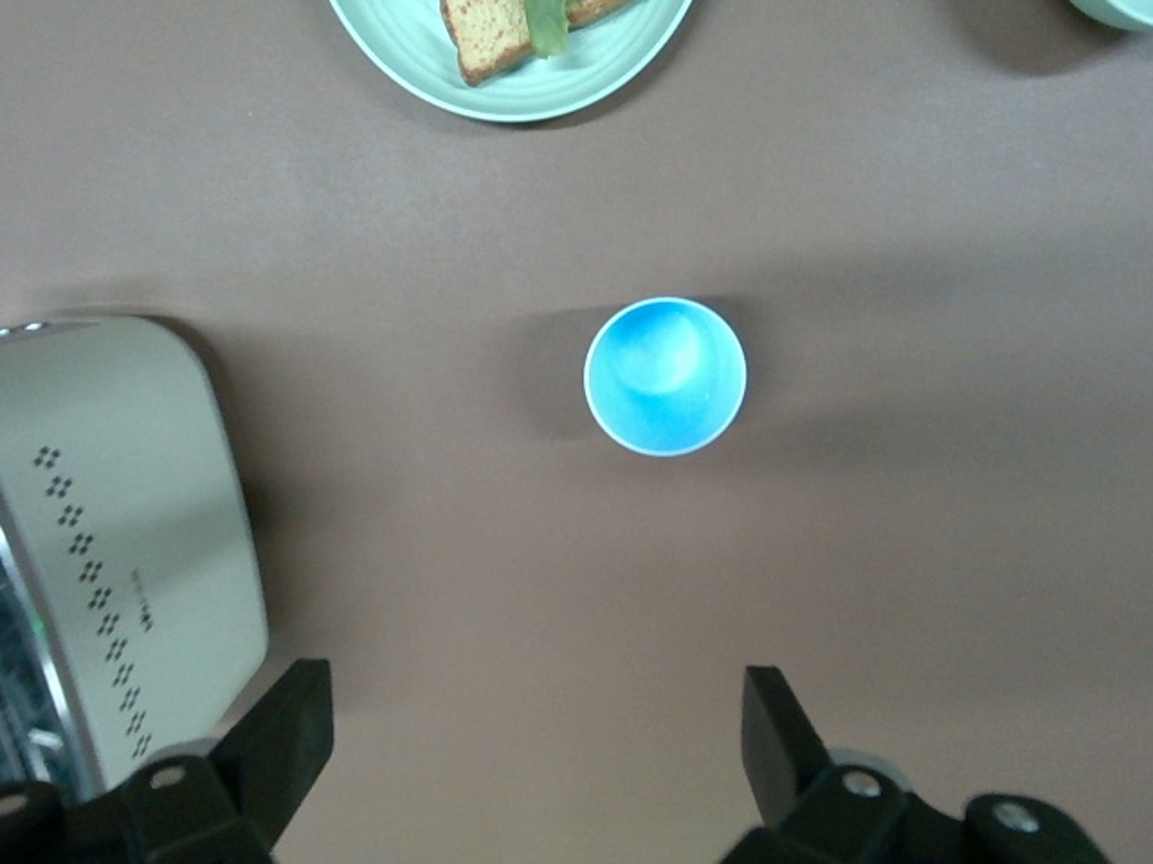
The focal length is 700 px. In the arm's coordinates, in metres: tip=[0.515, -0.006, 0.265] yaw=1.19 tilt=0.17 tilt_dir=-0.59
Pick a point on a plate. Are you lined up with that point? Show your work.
Plate: pixel (402, 35)
Spot straight below the gripper: (580, 428)
Error right in the picture ≈ -0.085 m
Error up in the picture ≈ 0.216 m
Picture right, in the arm's axes = (cos(yaw), sin(yaw)) = (cos(1.19), sin(1.19)) = (0.372, 0.928)
Picture up, in the arm's axes = (-sin(yaw), cos(yaw)) = (-0.928, 0.372)
Move = error right × picture right + error up × picture up = -0.085 × (0.372, 0.928) + 0.216 × (-0.928, 0.372) = (-0.232, 0.001) m
Target = tip + move = (0.515, -0.006) + (-0.232, 0.001) = (0.283, -0.005) m
Length of the move = √((-0.232)² + 0.001²) = 0.232 m
Lined up (within 0.02 m)? 0.232 ≥ 0.02, so no
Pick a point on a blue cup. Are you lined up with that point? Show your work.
Blue cup: pixel (667, 373)
Spot straight below the gripper: (580, 428)
Error right in the picture ≈ 0.052 m
Error up in the picture ≈ 0.035 m
Picture right, in the arm's axes = (cos(yaw), sin(yaw)) = (cos(1.19), sin(1.19)) = (0.372, 0.928)
Picture up, in the arm's axes = (-sin(yaw), cos(yaw)) = (-0.928, 0.372)
Move = error right × picture right + error up × picture up = 0.052 × (0.372, 0.928) + 0.035 × (-0.928, 0.372) = (-0.013, 0.061) m
Target = tip + move = (0.515, -0.006) + (-0.013, 0.061) = (0.502, 0.055) m
Length of the move = √((-0.013)² + 0.061²) = 0.062 m
Lined up (within 0.02 m)? 0.062 ≥ 0.02, so no
